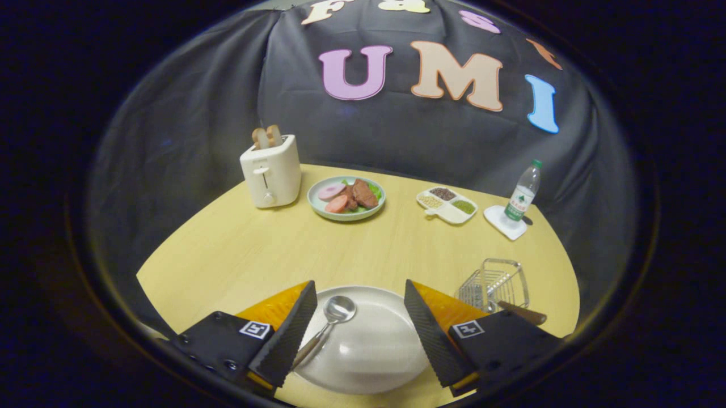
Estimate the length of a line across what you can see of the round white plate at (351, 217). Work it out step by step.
True size ≈ 20.9 cm
Edge pixels: (307, 198), (385, 198)
Size in pixels = 385 - 307 = 78 px
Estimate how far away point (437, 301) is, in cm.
10.2
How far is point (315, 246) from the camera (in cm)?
36.1
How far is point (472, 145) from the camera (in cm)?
54.8
